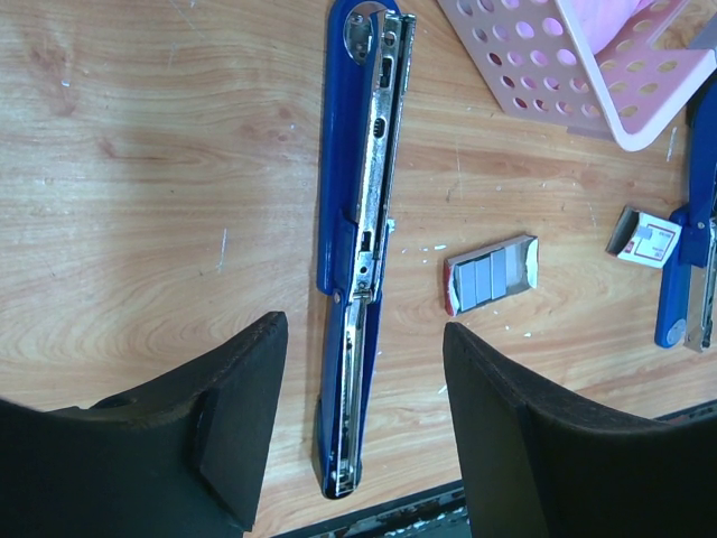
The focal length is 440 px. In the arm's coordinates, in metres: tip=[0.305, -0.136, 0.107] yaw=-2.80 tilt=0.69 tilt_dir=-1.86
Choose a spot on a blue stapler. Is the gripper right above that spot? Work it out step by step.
Blue stapler: pixel (370, 42)
Where the gripper would land: (284, 250)
Offset right in the picture ≈ 0.035 m
Offset up in the picture ≈ 0.100 m
Picture right, in the arm's axes = (cos(yaw), sin(yaw)) = (cos(-2.80), sin(-2.80)) = (-0.942, -0.335)
Picture up, in the arm's axes = (-sin(yaw), cos(yaw)) = (0.335, -0.942)
Move = offset right · picture right + offset up · picture up = 0.035 · (-0.942, -0.335) + 0.100 · (0.335, -0.942) = (0.001, -0.106) m
Target = tip + move = (0.305, -0.136) + (0.001, -0.106) = (0.306, -0.242) m
Distance to move = √(0.001² + (-0.106)²) = 0.106 m
Lined up (within 0.02 m)? 0.106 ≥ 0.02, so no
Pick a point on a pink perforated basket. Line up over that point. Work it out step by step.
Pink perforated basket: pixel (621, 94)
Where the gripper would land: (284, 250)
Offset right in the picture ≈ 0.156 m
Offset up in the picture ≈ 0.083 m
Picture right, in the arm's axes = (cos(yaw), sin(yaw)) = (cos(-2.80), sin(-2.80)) = (-0.942, -0.335)
Picture up, in the arm's axes = (-sin(yaw), cos(yaw)) = (0.335, -0.942)
Move = offset right · picture right + offset up · picture up = 0.156 · (-0.942, -0.335) + 0.083 · (0.335, -0.942) = (-0.119, -0.130) m
Target = tip + move = (0.305, -0.136) + (-0.119, -0.130) = (0.186, -0.266) m
Distance to move = √((-0.119)² + (-0.130)²) = 0.176 m
Lined up already (within 0.02 m)? 0.176 ≥ 0.02, so no
